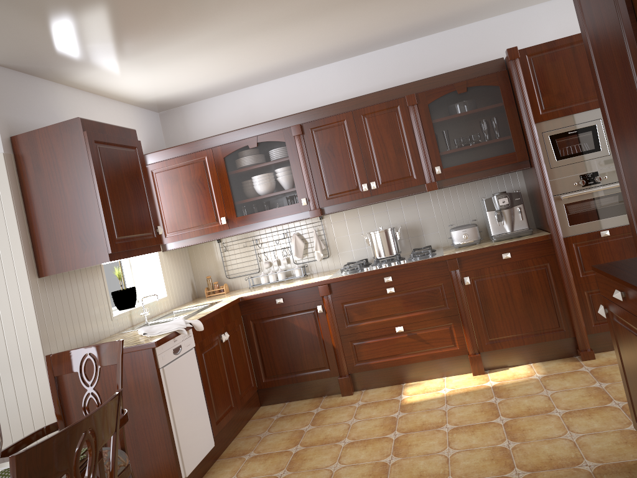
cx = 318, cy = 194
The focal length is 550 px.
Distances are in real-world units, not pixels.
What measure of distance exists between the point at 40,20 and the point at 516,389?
3.23 metres

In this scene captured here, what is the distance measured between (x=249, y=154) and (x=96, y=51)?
1333mm

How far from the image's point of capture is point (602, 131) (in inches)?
138

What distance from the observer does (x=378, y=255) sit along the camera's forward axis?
3999 mm

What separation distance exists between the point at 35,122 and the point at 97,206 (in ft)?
2.54

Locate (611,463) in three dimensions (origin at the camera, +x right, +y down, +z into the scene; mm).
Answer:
(1186, 1090, 2229)

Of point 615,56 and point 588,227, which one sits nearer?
point 615,56

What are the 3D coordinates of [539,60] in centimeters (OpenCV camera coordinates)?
(144, -87, 358)

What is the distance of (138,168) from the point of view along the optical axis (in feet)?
10.9

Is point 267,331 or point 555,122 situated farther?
point 267,331

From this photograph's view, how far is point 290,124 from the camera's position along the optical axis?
160 inches

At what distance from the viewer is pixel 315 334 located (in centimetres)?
389

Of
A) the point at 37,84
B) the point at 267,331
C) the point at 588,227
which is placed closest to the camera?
the point at 37,84

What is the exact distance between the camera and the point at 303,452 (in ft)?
9.91

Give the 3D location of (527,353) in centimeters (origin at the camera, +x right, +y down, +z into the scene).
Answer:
(137, 104, 362)

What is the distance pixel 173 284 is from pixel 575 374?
2896 millimetres

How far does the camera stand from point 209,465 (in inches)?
122

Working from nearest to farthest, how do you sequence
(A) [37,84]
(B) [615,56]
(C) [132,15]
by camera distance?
(B) [615,56] < (C) [132,15] < (A) [37,84]

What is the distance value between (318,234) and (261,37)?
1683 mm

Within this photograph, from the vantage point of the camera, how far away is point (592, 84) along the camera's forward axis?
3.51m

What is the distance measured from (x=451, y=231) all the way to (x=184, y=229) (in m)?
2.01

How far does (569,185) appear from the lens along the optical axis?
3547mm
